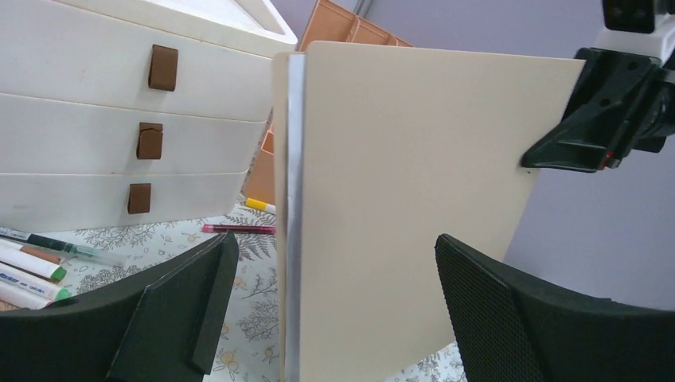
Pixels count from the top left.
Q: In the camera image, the beige folder near x=427, y=118 is absent from which side of the yellow-ended marker near x=251, y=203: right or left?
a) left
b) right
A: a)
Q: A gripper sweeps horizontally across the image from the right edge to the left edge. Which does it pass first, the beige folder near x=427, y=118 or the yellow-ended marker near x=251, y=203?
a) the yellow-ended marker
b) the beige folder
A: b)
Q: A time-of-flight sensor at the camera times light round trips. Which gives the shorter round trip: the beige folder near x=427, y=118 or the yellow-ended marker near x=251, y=203?
a) the beige folder
b) the yellow-ended marker
A: a)
